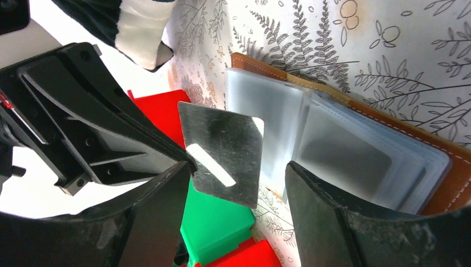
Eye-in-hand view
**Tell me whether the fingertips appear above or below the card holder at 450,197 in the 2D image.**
Above

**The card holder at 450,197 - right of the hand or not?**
Yes

